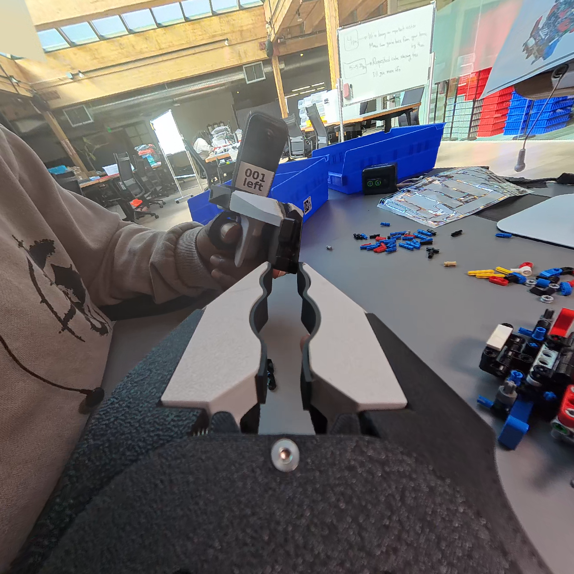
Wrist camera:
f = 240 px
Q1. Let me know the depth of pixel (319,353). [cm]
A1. Roughly 7.7 cm

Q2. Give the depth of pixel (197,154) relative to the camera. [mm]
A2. Roughly 3045 mm

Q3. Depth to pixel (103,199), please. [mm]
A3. Roughly 4204 mm

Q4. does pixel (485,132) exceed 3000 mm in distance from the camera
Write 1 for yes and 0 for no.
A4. 1

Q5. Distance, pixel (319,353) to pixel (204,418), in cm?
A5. Roughly 3.7 cm

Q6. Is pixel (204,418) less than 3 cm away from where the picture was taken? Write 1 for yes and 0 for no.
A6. 0

